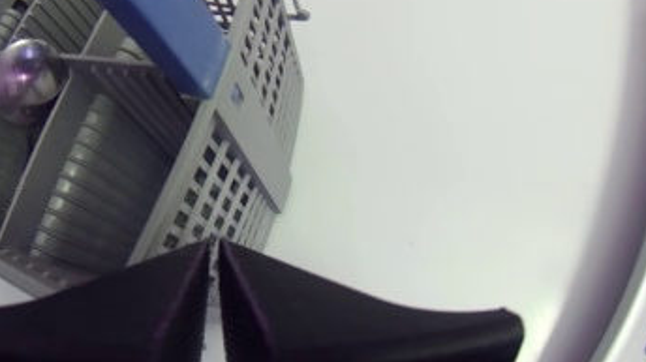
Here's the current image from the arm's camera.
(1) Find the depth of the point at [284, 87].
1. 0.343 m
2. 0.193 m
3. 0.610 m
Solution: 2. 0.193 m
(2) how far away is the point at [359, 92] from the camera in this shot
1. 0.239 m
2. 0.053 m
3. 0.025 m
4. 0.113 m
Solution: 1. 0.239 m
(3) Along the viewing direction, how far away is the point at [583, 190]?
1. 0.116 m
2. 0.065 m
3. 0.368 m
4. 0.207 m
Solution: 4. 0.207 m
